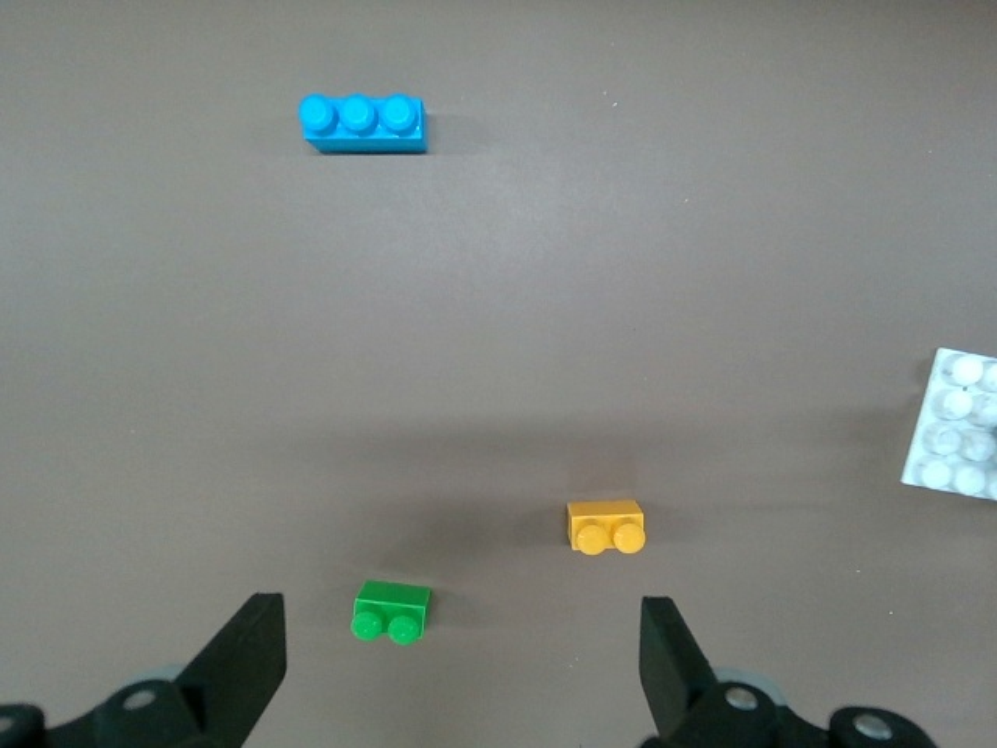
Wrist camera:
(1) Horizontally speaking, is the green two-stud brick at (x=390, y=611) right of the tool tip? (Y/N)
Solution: N.
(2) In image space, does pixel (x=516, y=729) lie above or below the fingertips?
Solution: In the image, pixel (x=516, y=729) is below the fingertips.
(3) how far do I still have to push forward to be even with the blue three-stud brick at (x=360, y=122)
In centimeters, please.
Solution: The remaining forward travel before the fingers are even with the blue three-stud brick at (x=360, y=122) is 32.4 cm.
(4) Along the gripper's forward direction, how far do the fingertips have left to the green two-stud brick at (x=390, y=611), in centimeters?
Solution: Only counting the approach direction, the green two-stud brick at (x=390, y=611) is forward of the fingertip plane by 34.9 cm.
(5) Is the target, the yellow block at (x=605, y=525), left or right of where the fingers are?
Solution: The yellow block at (x=605, y=525) lies to the gripper's right.
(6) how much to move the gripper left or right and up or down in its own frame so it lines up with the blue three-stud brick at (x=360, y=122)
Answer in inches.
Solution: The sideways and vertical offset from the gripper's axis to the blue three-stud brick at (x=360, y=122) is 4.0 in to the left and 9.3 in up.
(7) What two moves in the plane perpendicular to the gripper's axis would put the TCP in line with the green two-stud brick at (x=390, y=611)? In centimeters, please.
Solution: The alignment correction needed for the green two-stud brick at (x=390, y=611) in the end effector's frame is 8.9 cm to the left and 17.1 cm down.
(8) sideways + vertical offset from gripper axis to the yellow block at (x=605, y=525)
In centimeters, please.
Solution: Aligning the claw with the yellow block at (x=605, y=525) in the tool frame takes 9.7 cm to the right and 9.3 cm down.
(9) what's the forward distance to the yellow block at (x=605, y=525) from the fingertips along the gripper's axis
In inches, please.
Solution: Depth-wise, along the approach, the yellow block at (x=605, y=525) lies in front of the fingers by 13.6 in.
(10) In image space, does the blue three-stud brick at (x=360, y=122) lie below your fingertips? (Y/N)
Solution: N.
